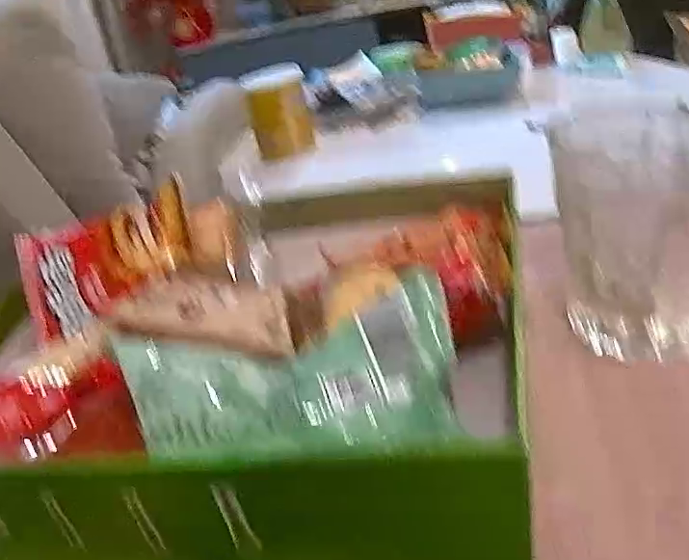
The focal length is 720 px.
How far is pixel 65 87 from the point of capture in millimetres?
642

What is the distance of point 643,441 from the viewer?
0.864ft

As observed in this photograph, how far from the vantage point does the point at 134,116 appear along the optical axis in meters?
0.87

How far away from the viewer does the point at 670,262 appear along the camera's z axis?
0.28 m

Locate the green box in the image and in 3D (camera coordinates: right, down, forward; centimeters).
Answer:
(251, 529), at (-3.0, 7.7, 21.6)

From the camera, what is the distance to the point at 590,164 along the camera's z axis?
27.7cm

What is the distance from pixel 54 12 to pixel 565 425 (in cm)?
59.0

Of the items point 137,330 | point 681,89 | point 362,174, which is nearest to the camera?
point 137,330

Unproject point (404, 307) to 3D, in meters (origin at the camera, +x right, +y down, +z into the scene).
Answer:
(0.020, 0.009, 0.241)

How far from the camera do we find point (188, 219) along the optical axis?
354 mm

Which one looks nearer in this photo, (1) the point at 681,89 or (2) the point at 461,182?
(2) the point at 461,182

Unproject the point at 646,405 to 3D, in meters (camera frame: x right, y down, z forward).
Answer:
(0.127, 0.050, 0.281)

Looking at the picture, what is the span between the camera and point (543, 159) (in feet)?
2.67

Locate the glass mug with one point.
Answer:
[655, 238]

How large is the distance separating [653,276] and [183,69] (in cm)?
239.7

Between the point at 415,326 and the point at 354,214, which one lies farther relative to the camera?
the point at 354,214

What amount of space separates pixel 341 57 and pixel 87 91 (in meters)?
1.82

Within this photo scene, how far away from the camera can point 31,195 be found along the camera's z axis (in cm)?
61.1

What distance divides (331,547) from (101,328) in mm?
138
